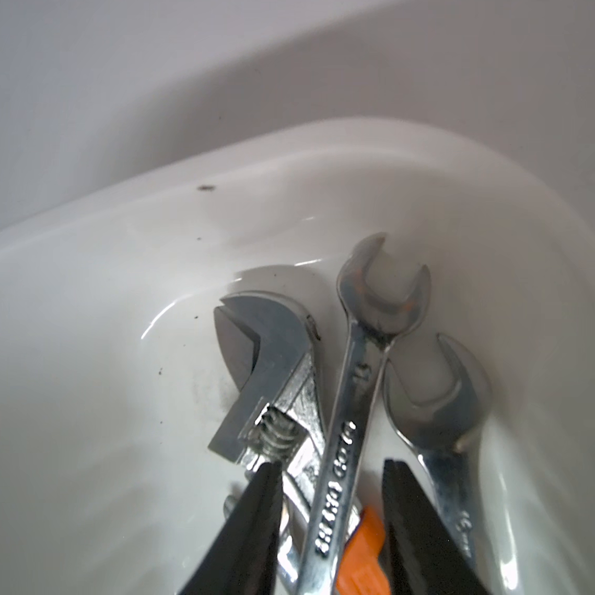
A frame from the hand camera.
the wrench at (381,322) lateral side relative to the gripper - right
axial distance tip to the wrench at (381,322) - 3.3 centimetres
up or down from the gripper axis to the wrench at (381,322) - up
